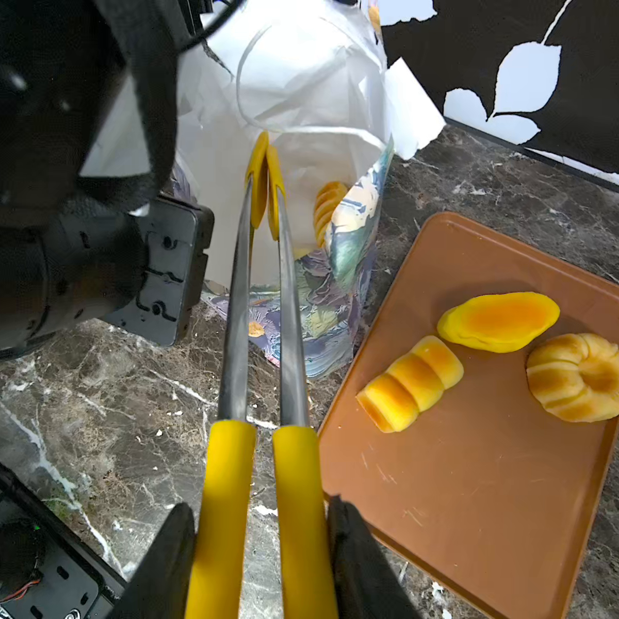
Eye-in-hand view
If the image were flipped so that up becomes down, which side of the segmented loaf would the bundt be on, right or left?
right

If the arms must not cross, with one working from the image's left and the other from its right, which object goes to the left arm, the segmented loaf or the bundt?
the segmented loaf

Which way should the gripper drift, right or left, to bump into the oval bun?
right

